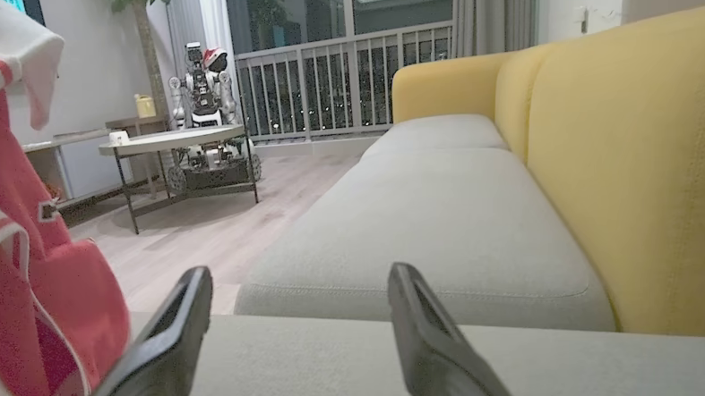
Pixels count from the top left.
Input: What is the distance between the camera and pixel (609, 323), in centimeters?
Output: 61.4 cm.
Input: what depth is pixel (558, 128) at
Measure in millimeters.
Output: 1096 mm.
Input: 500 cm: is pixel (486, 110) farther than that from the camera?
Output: No.
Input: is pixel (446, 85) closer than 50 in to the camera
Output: No.
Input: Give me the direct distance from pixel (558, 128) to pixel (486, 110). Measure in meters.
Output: 1.751 m.
